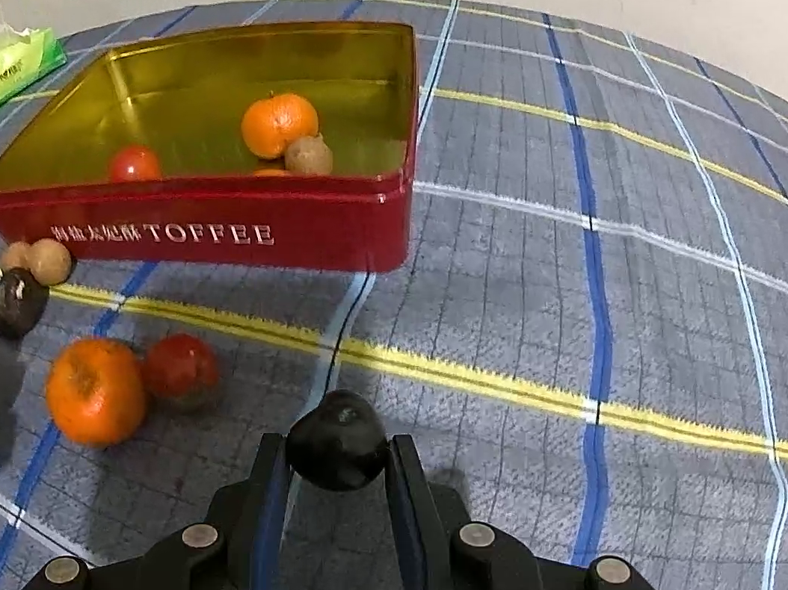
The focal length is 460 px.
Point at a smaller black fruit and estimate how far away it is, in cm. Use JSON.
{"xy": [336, 449], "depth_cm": 11.1}
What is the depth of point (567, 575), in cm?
6.8
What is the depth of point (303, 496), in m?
0.148
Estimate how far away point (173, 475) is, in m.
0.155
